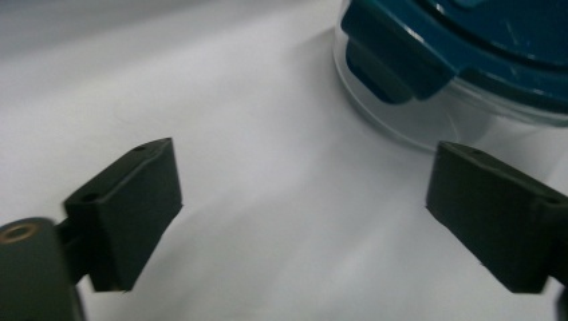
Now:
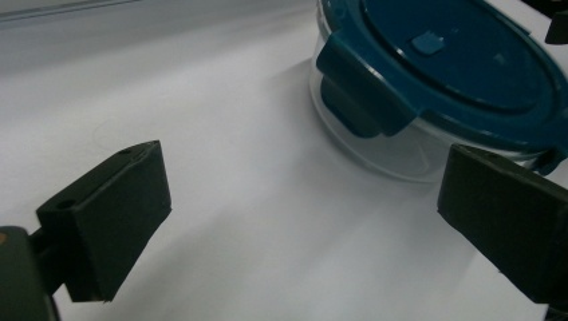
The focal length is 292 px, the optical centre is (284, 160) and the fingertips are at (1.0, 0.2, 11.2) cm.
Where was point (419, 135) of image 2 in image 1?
[458, 98]
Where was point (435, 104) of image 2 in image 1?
[478, 62]
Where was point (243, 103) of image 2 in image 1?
[263, 75]
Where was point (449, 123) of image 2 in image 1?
[494, 83]
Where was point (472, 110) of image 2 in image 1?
[522, 67]
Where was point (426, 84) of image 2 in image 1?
[465, 42]
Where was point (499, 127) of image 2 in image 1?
[553, 85]
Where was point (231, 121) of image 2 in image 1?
[250, 94]
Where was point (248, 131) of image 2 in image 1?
[268, 105]
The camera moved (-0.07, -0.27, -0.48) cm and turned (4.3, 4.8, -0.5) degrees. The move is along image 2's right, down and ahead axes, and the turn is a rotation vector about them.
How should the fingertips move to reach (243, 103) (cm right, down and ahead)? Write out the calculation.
Same point in image 1: (263, 75)
Lens distortion: small
With the camera's turn undone = (263, 75) rotated by (-4.3, -4.8, 0.5) degrees = (239, 97)
Disparity in y = 97 - 103 = -6 px, too small to triangulate
Depth: about 17.9 cm
Right of the camera = (x - centre x) * depth / focal length = (243 - 284) * 17.9 / 292 = -2.5 cm
Down from the camera = (y - centre y) * depth / focal length = (103 - 160) * 17.9 / 292 = -3.5 cm
Offset = (right, down, depth) - fingertips = (-2.5, -3.5, 17.9) - (1.0, 0.2, 11.2) = (-3.5, -3.7, 6.7) cm
Would the fingertips close on that exact spot? no
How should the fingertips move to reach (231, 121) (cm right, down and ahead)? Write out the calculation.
Same point in image 1: (250, 94)
Lens distortion: small
With the camera's turn undone = (250, 94) rotated by (-4.3, -4.8, 0.5) degrees = (226, 116)
Disparity in x = 226 - 231 = -5 px, too small to triangulate
Depth: about 16.8 cm
Right of the camera = (x - centre x) * depth / focal length = (231 - 284) * 16.8 / 292 = -3.0 cm
Down from the camera = (y - centre y) * depth / focal length = (121 - 160) * 16.8 / 292 = -2.2 cm
Offset = (right, down, depth) - fingertips = (-3.0, -2.2, 16.8) - (1.0, 0.2, 11.2) = (-4.0, -2.4, 5.6) cm
Would the fingertips close on that exact spot? no
